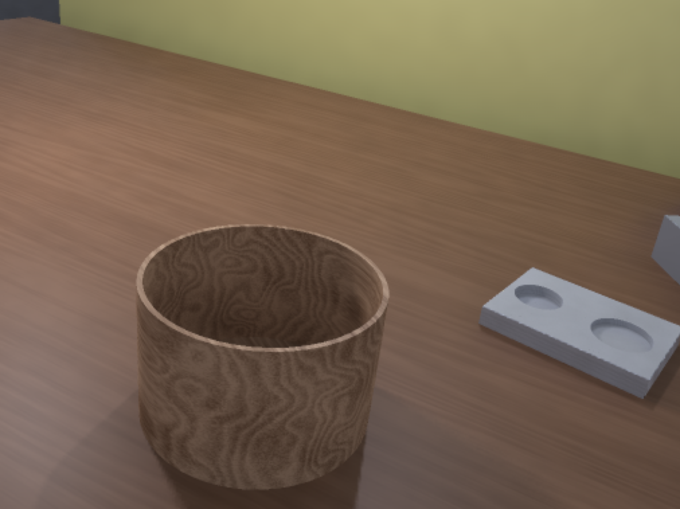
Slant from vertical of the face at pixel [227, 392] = 0 deg
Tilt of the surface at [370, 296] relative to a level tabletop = 90 deg
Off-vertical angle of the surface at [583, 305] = 90 deg
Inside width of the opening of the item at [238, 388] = 12 cm
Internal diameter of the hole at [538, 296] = 4 cm
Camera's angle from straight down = 63 deg
